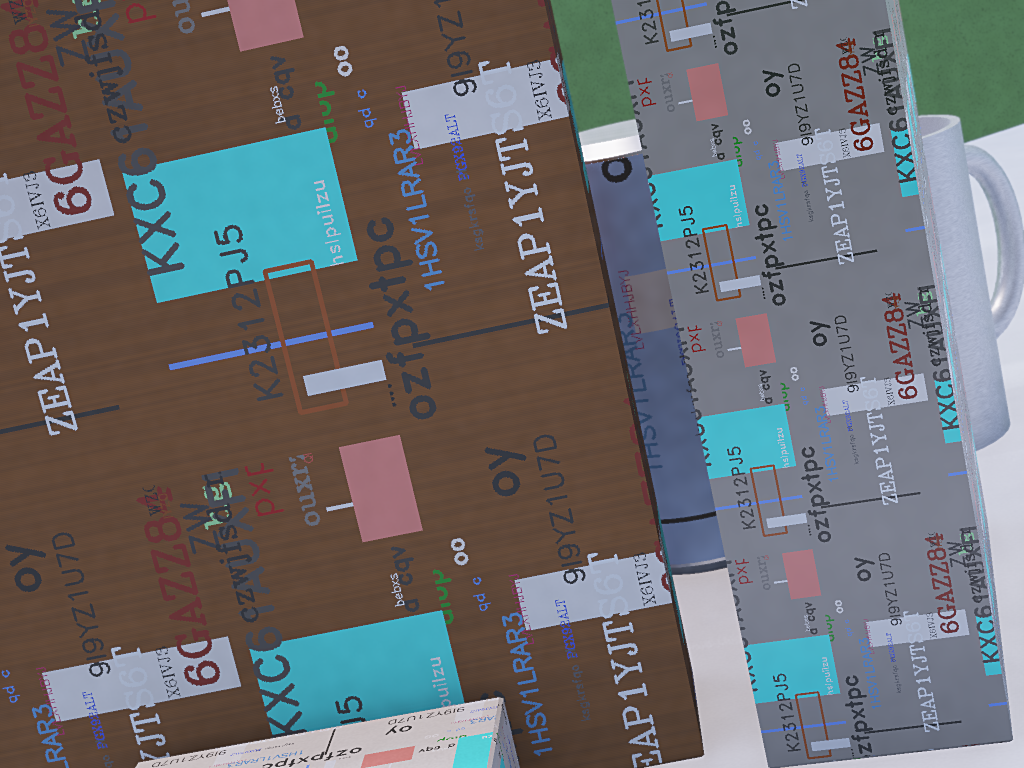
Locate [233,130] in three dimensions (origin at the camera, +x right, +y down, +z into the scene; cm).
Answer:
(-6.2, -5.6, 42.7)

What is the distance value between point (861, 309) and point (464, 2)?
0.357ft

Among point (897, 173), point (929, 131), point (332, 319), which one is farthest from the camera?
point (929, 131)

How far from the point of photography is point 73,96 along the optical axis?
16.78 inches

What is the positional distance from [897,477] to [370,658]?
0.430 ft

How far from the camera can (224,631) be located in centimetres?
45.5

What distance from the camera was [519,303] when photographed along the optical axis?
43.3cm

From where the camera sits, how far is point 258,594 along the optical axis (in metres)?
0.45

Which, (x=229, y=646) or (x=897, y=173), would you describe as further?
(x=229, y=646)

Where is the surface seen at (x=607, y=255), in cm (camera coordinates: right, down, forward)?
(2.8, -3.7, 55.9)

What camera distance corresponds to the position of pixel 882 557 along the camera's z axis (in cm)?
42.5

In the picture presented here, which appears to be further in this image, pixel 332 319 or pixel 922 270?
pixel 332 319

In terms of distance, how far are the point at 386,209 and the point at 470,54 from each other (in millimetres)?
39

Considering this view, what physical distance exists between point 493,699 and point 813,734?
2.92 inches

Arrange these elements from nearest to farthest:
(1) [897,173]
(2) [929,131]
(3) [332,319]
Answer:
(1) [897,173] → (3) [332,319] → (2) [929,131]

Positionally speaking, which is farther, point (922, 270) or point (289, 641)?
point (289, 641)

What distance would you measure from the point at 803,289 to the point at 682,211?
0.101ft

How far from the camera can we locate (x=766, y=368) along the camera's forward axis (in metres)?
0.42

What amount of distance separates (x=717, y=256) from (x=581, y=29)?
12.138 feet

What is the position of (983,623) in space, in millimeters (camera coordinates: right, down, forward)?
(104, 53, 424)

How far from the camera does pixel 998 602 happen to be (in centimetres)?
51.0

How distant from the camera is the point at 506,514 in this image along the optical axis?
445 mm

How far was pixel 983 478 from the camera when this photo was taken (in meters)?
0.61
